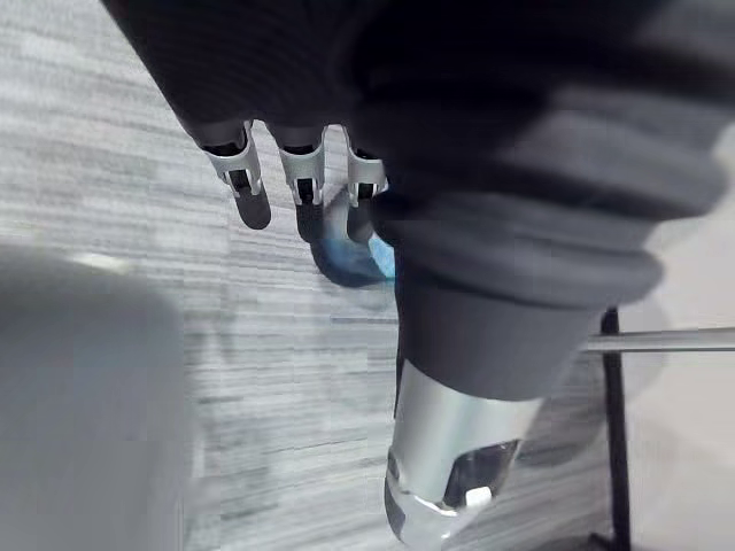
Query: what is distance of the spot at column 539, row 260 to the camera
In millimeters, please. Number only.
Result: 63
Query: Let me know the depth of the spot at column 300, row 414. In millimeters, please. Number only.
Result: 593
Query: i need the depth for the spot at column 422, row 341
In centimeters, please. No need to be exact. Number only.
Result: 8
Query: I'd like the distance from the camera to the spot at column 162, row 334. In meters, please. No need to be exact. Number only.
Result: 0.51
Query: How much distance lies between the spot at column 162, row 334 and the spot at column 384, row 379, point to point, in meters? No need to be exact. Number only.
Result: 0.39
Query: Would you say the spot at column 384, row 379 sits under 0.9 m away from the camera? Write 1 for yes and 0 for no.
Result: 1
